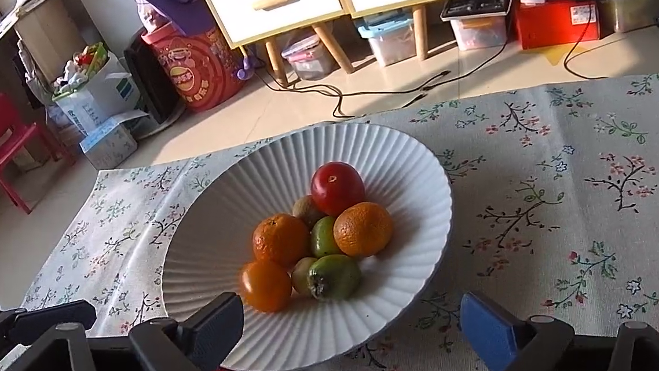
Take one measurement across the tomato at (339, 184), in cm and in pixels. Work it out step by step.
Physical span: about 3.5 cm
Endpoints: (313, 199), (359, 174)
Span in pixels = sqrt((359 - 313)^2 + (199 - 174)^2) = 52 px
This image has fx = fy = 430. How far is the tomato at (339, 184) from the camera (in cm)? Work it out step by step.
Distance = focal length * physical span / span in pixels = 430 * 3.5 / 52 = 28.9 cm
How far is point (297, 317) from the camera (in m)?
0.255
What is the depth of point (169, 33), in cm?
121.8
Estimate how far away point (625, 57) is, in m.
0.852
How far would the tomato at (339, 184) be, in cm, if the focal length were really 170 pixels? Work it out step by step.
Distance = focal length * physical span / span in pixels = 170 * 3.5 / 52 = 11.4 cm
